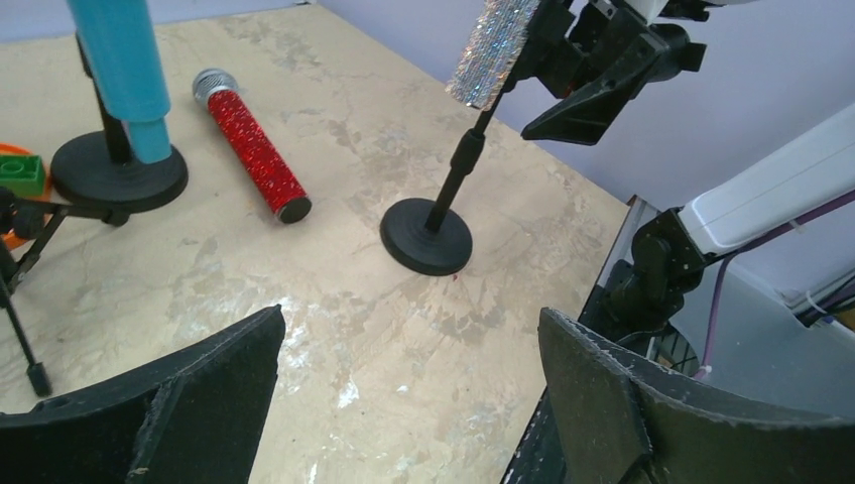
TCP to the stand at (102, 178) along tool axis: 0.228 m
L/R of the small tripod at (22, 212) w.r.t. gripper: Left
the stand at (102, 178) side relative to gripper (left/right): Left
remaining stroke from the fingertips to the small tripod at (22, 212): 0.119 m
